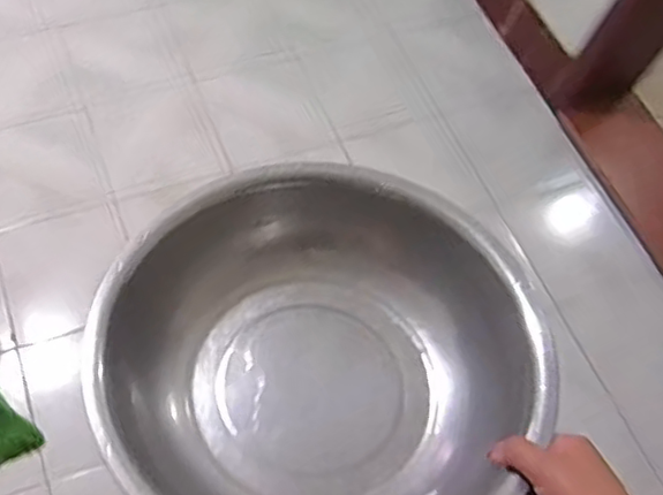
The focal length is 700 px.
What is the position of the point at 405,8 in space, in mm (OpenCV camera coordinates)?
(209, -699, 2111)

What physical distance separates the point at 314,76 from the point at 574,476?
161.8cm

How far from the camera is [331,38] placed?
79.43 inches

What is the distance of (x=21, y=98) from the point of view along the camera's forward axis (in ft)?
5.69

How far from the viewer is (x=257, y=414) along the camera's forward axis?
1.974 ft

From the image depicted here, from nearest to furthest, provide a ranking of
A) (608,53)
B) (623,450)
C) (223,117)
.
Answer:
(623,450)
(223,117)
(608,53)

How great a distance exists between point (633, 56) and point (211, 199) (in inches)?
68.93

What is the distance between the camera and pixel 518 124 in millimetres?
1947

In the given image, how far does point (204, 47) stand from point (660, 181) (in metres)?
1.22

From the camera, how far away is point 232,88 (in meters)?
1.83

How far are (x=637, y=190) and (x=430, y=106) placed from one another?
0.55m

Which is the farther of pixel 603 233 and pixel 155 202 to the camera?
pixel 603 233

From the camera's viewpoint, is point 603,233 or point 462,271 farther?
point 603,233

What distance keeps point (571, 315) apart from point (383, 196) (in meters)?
1.15

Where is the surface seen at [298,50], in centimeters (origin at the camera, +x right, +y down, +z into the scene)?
(-9.8, -55.8, 199.4)

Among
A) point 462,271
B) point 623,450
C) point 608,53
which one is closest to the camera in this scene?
point 462,271

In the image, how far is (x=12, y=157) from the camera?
1.66 m

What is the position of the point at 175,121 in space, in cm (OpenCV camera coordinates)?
(-40.1, -32.5, 177.1)

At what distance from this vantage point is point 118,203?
165.7 cm

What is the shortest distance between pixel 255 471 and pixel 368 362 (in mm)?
142

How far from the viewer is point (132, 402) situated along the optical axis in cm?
53.8

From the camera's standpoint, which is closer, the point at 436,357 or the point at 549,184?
the point at 436,357

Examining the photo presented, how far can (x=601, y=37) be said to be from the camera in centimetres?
190.4
